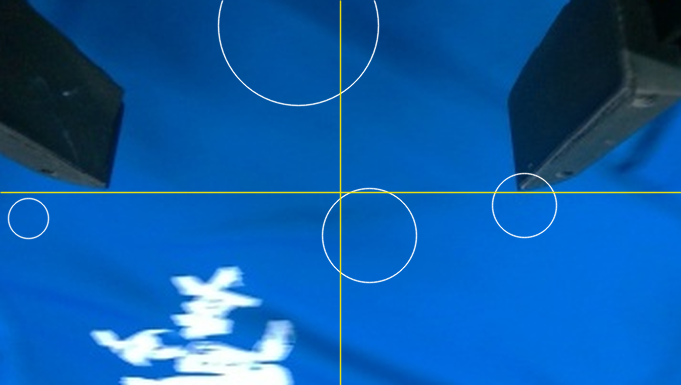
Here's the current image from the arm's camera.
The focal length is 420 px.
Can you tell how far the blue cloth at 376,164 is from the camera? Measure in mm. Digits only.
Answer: 133
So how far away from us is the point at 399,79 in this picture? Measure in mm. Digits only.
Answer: 123
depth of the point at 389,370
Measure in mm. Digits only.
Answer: 167
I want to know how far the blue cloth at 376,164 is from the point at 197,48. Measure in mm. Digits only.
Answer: 62
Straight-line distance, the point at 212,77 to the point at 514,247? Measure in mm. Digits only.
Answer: 116
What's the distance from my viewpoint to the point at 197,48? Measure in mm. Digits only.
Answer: 116
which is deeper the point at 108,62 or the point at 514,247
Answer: point at 514,247
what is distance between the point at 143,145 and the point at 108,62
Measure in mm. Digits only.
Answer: 24
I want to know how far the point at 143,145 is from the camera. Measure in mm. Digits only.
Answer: 125
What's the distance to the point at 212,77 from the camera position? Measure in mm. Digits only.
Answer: 119
